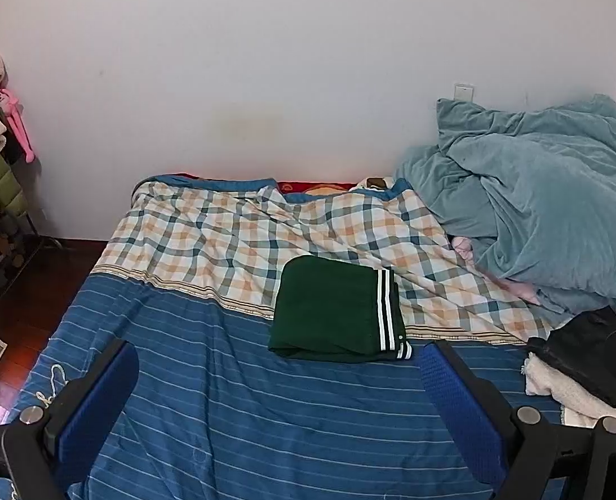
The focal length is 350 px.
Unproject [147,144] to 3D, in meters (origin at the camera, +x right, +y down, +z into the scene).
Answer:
(-0.579, -0.382, 1.111)

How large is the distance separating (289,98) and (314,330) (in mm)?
705

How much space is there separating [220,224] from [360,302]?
48.9 cm

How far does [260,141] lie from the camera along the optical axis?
1091 mm

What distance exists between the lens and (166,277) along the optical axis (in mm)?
821

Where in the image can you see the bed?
(481, 370)

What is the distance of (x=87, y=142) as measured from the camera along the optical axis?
1098mm

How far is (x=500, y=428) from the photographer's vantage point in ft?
0.220

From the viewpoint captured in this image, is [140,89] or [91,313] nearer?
[91,313]

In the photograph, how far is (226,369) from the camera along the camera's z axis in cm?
64.5

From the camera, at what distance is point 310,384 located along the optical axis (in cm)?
62.3

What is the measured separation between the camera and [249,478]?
474mm

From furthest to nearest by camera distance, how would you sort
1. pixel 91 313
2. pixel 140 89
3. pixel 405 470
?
pixel 140 89, pixel 91 313, pixel 405 470

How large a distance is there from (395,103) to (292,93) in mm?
318

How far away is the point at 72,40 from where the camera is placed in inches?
31.93

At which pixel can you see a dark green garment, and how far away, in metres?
(333,308), 0.690 metres

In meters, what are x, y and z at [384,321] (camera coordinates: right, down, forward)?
(0.155, 0.143, 0.671)

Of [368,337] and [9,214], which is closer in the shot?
[368,337]

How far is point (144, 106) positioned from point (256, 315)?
2.687 ft
